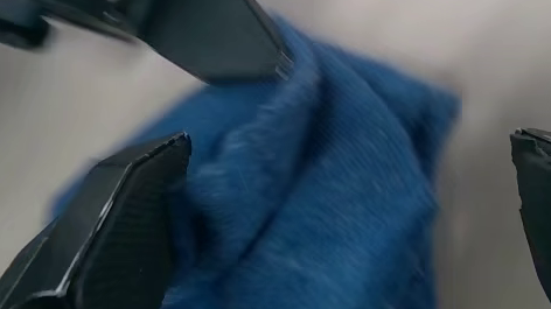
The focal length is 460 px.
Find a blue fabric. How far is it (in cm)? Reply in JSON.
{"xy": [304, 212], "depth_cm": 9.6}
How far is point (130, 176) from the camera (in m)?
0.072
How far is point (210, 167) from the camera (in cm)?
9.1
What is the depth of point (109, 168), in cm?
7.5
